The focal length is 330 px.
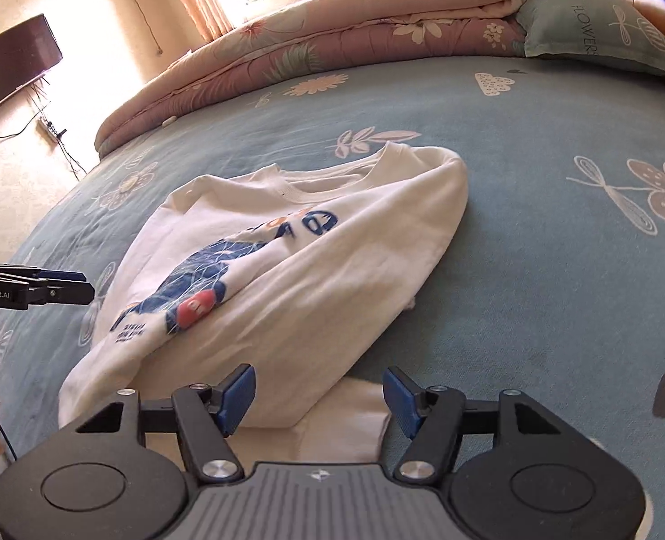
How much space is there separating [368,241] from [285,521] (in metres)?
0.191

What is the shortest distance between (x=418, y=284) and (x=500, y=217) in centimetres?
10.9

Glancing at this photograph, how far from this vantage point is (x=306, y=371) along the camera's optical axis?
0.187 meters

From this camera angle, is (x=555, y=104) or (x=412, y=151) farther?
(x=555, y=104)

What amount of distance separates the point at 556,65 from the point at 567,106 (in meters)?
0.271

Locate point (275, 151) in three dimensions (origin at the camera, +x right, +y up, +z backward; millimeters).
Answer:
(-85, 179, -478)

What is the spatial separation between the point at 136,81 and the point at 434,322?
2616 mm

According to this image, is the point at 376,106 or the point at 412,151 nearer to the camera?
the point at 412,151

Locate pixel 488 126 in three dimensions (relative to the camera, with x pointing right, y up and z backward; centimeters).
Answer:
(19.7, 18.4, -36.2)

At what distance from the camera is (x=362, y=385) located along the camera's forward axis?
0.191 meters

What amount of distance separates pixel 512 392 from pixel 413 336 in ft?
0.406

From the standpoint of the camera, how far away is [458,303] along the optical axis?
21.3cm

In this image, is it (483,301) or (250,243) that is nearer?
(483,301)

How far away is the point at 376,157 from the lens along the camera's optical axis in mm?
363

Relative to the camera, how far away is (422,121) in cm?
41.0

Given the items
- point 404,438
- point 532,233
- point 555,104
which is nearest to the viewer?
point 404,438

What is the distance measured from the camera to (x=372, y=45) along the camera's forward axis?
697 millimetres

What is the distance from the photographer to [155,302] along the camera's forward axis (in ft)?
0.605

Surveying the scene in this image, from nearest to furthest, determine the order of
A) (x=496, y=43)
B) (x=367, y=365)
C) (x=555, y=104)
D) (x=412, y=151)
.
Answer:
(x=367, y=365), (x=412, y=151), (x=555, y=104), (x=496, y=43)

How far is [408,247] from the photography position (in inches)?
9.06

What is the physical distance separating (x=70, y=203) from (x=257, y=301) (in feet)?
3.434

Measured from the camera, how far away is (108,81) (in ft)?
5.299

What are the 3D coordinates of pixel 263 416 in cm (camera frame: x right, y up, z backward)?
(-4.0, -8.6, -17.9)
